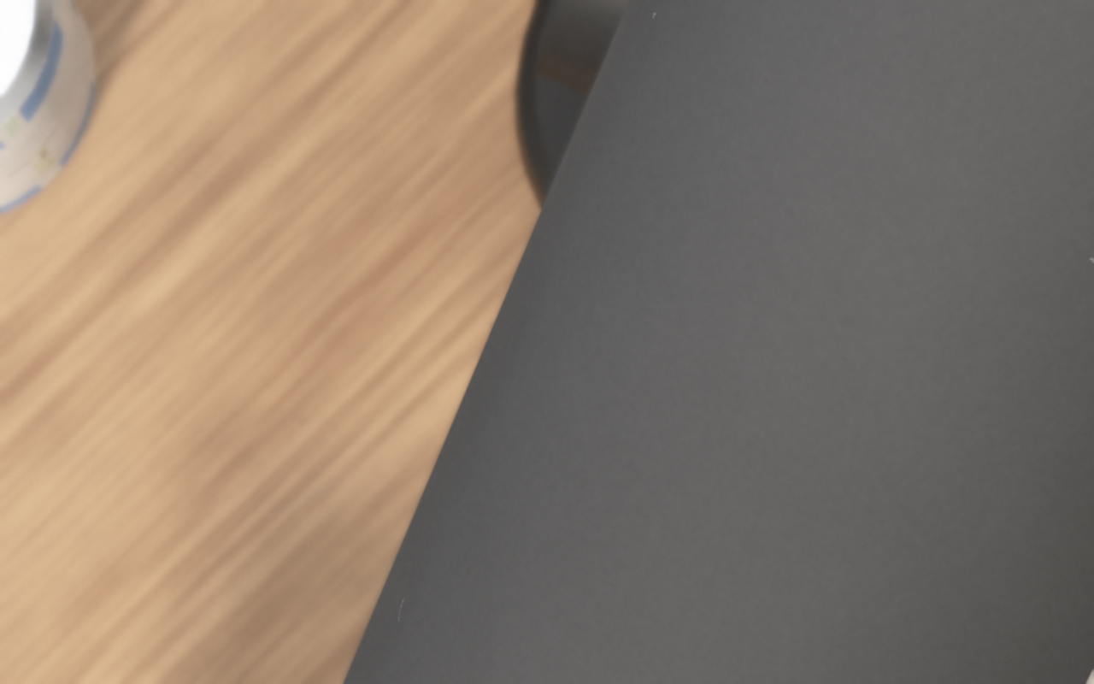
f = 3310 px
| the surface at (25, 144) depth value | 0.764 m |
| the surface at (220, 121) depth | 0.836 m |
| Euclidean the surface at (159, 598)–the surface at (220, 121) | 0.121 m |
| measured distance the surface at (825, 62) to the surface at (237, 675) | 0.567 m |
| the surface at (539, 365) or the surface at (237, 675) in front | the surface at (539, 365) |
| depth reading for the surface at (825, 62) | 0.278 m |
